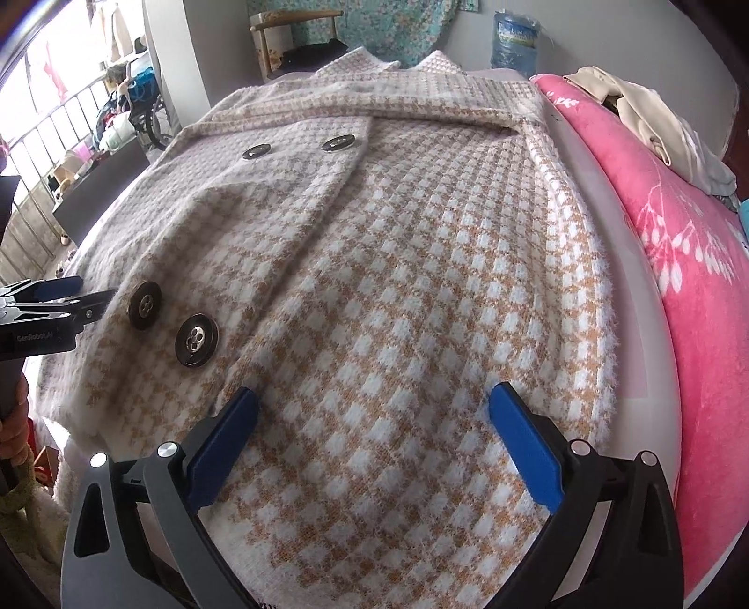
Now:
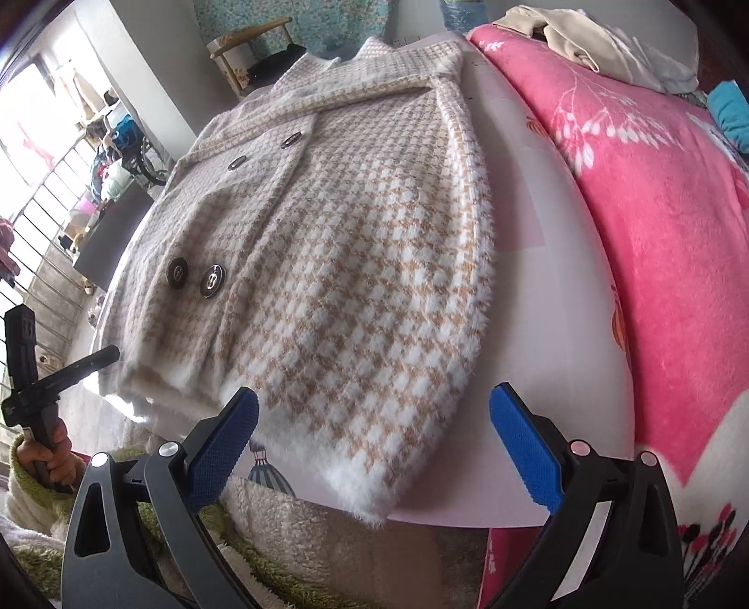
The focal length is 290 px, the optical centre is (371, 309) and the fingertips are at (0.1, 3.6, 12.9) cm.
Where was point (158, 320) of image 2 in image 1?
[110, 374]
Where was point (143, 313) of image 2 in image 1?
[89, 355]
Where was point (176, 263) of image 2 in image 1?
[144, 290]
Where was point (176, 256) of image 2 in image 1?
[147, 277]
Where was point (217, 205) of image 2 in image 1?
[220, 209]
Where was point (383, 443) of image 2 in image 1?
out of view
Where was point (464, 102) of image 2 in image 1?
[565, 167]
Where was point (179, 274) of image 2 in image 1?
[147, 307]
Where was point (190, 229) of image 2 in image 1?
[175, 237]
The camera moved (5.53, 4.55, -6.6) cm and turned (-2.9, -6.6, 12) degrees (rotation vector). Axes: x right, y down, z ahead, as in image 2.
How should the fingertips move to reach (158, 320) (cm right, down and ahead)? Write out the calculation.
Same point in image 1: (110, 374)
Lens distortion: too large to triangulate
Depth by eye ~ 18.0 cm
Right of the camera ~ -16.5 cm
Down from the camera ~ 0.8 cm
Offset = (right, down, depth) - fingertips = (-16.5, 0.8, 18.0) - (0.1, 3.6, 12.9) = (-16.6, -2.8, 5.1) cm
Between the fingers? no
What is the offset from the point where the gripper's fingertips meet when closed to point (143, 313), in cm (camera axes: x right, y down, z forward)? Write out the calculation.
Same point in image 1: (89, 355)
Lens distortion: too large to triangulate
Depth by eye ~ 17.8 cm
Right of the camera ~ -18.2 cm
Down from the camera ~ 0.3 cm
Offset = (right, down, depth) - fingertips = (-18.2, 0.3, 17.8) - (0.1, 3.6, 12.9) = (-18.3, -3.3, 4.9) cm
Between the fingers? no
